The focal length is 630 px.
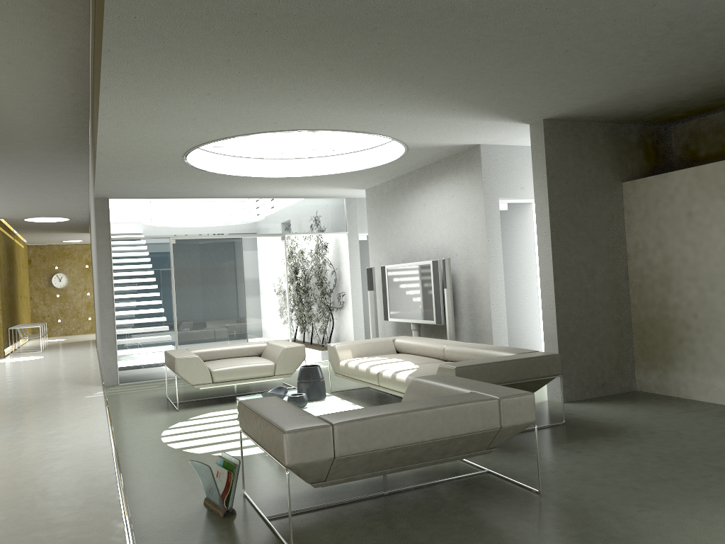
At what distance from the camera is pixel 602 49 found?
4.17 m

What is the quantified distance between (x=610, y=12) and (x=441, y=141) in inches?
124

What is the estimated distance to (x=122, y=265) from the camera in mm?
9138

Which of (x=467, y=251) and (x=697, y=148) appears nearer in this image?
(x=697, y=148)

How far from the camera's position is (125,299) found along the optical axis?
9.13 metres

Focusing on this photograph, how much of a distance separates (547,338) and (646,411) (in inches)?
42.7

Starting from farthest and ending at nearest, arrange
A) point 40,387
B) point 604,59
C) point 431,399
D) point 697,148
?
point 40,387 > point 697,148 > point 604,59 > point 431,399

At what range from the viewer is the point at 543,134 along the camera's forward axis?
5.99 m

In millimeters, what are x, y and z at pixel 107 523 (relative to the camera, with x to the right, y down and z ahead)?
(-1416, 1400, 3492)

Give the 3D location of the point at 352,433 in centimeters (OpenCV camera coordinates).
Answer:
(-5, 80, 309)

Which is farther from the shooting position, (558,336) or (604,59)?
(558,336)

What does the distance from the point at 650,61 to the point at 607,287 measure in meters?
2.43

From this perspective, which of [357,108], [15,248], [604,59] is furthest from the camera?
[15,248]

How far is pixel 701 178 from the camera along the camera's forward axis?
5.53m

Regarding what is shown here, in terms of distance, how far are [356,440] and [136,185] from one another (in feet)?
20.5

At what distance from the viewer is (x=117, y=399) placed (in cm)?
771

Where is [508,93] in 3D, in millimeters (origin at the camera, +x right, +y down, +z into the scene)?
(1176, -1438, 5052)

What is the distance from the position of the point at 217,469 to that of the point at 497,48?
314 cm

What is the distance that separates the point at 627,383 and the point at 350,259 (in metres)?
5.33

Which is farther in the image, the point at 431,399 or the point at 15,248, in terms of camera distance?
the point at 15,248

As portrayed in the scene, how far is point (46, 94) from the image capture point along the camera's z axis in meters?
6.21

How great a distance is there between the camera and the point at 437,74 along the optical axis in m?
4.48

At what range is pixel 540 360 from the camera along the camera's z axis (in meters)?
5.05
